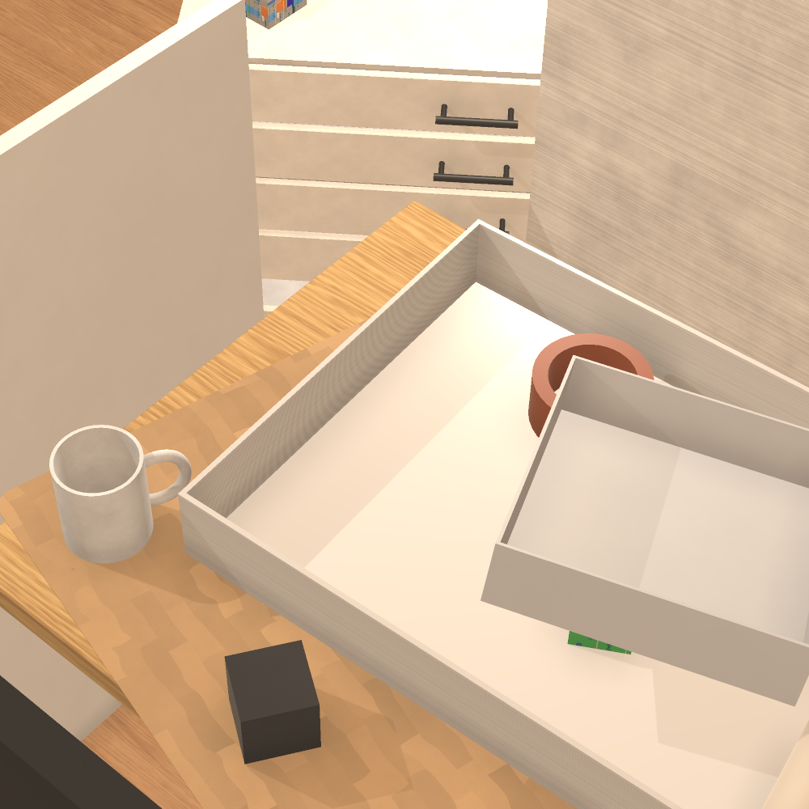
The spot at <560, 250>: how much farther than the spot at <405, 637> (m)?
The spot at <560, 250> is farther by 0.68 m.
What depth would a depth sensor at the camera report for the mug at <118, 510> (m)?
The depth is 1.37 m.
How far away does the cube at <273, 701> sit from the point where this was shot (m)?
About 1.26 m from the camera.
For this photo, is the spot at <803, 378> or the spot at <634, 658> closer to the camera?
That would be the spot at <634, 658>.
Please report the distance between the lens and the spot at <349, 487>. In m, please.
Around 1.47 m.
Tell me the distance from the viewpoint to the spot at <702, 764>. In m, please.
1.30 m.
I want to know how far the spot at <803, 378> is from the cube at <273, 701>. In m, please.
Close to 0.79 m.
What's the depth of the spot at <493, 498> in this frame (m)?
About 1.46 m.
